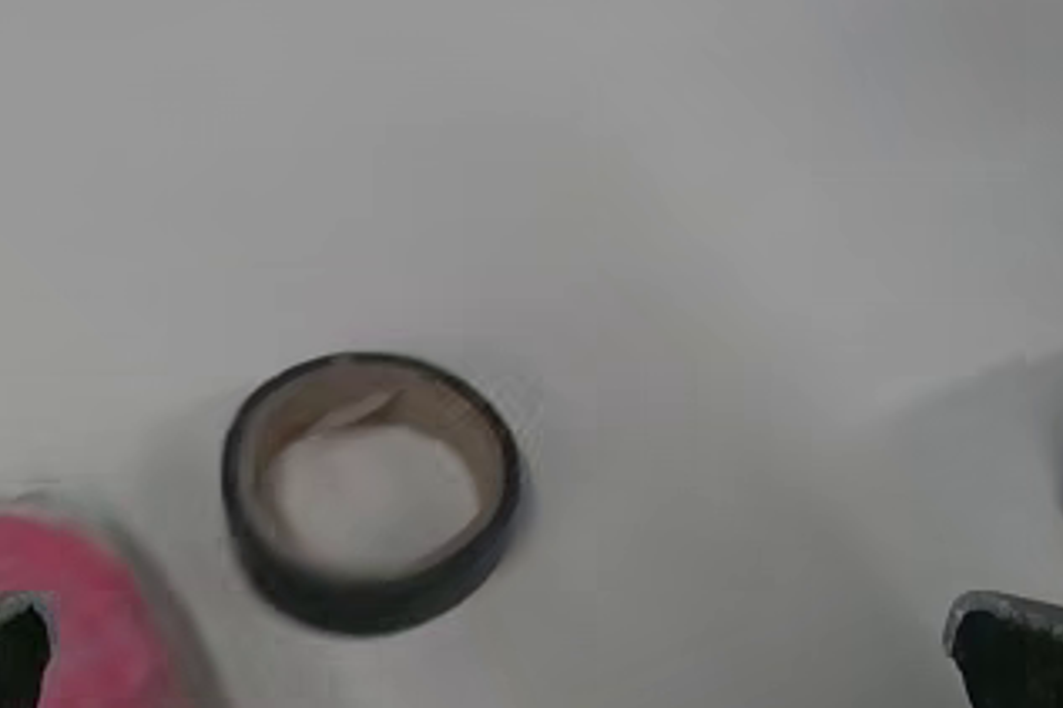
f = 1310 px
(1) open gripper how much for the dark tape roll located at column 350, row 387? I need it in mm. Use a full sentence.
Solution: For the dark tape roll located at column 350, row 387, the width is 43 mm.
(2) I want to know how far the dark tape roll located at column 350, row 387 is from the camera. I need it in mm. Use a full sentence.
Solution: The camera sees the dark tape roll located at column 350, row 387 at a depth of 202 mm.
